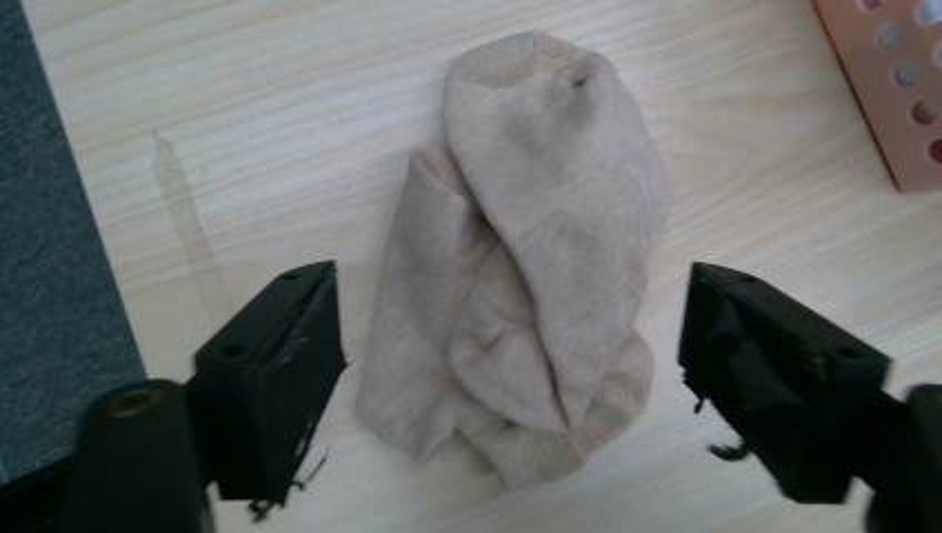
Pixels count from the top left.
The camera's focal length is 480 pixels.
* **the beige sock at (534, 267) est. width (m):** 0.096
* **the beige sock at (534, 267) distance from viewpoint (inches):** 6.6
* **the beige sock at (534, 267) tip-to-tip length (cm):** 16.4
